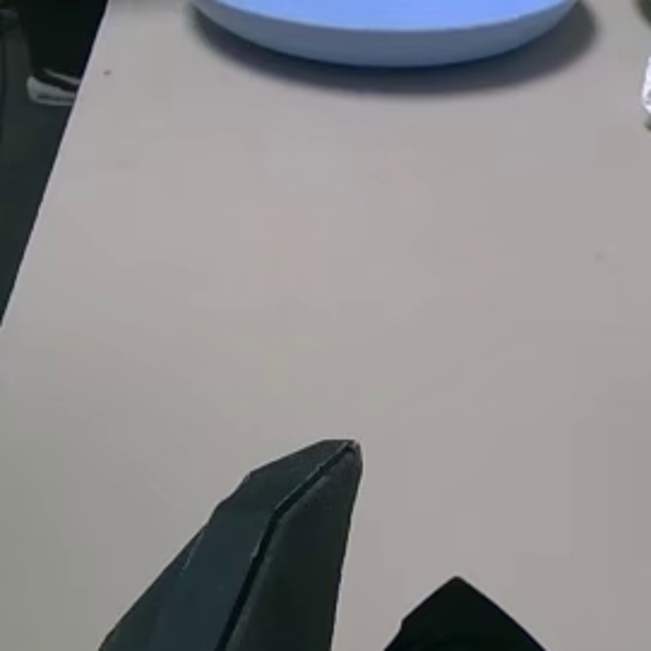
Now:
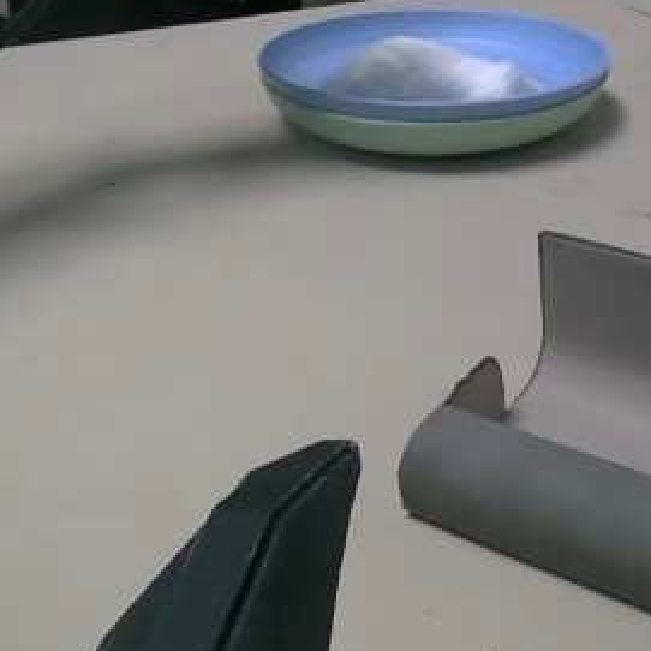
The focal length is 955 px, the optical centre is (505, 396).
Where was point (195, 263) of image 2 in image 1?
[518, 126]
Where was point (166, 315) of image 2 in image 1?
[478, 172]
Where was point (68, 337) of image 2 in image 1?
[382, 171]
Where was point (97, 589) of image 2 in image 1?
[353, 423]
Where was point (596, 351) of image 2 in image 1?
out of view
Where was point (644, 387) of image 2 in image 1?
out of view
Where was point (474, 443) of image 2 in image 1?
out of view
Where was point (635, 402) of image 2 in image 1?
out of view
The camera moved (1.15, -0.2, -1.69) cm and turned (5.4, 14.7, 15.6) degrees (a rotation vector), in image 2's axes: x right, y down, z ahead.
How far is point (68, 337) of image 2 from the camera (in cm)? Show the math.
In image 1: (382, 171)
Lens distortion: small
Without the rotation = (382, 171) rotated by (-5.4, -14.7, -15.6) degrees = (77, 328)
Parallax in x = 77 - 68 = 9 px, too small to triangulate
Depth by eye ≈ 33.8 cm
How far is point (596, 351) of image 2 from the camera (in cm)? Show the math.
In image 1: out of view, so can't triangulate
Depth by eye ≈ 31.0 cm
